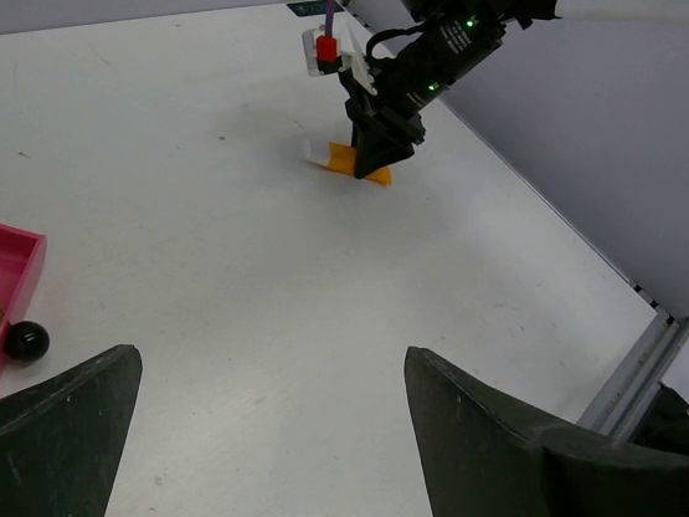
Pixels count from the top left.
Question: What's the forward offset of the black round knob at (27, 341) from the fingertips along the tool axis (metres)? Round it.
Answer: 0.11 metres.

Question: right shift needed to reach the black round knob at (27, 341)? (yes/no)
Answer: No.

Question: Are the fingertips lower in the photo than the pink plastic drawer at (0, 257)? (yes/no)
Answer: Yes.

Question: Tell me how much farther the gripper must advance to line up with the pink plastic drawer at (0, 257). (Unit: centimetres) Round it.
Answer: 20 centimetres.

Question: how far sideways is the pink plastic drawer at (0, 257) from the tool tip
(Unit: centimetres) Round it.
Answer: 23 centimetres left.

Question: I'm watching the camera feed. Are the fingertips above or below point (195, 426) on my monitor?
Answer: Above.

